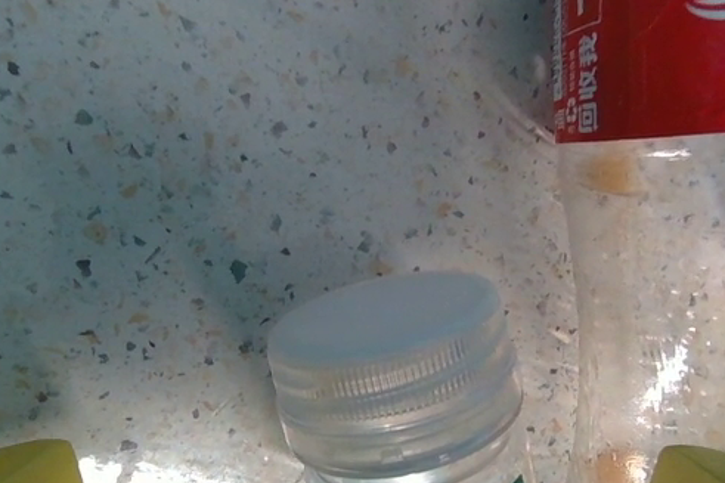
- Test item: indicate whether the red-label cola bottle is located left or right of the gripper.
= right
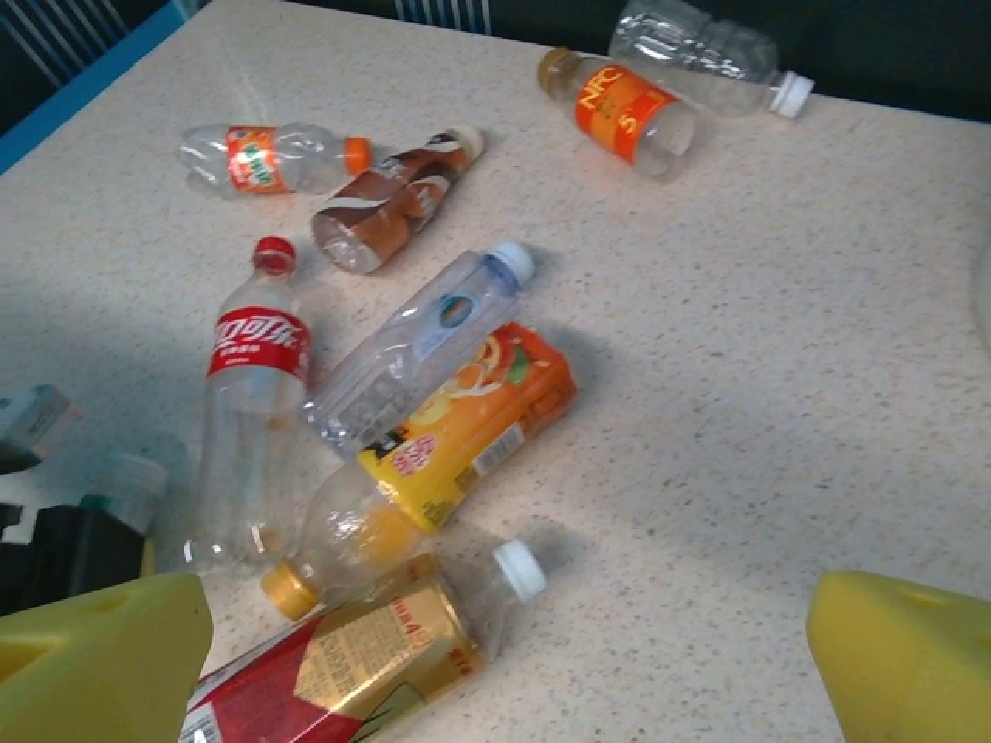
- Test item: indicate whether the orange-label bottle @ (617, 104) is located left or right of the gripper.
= right
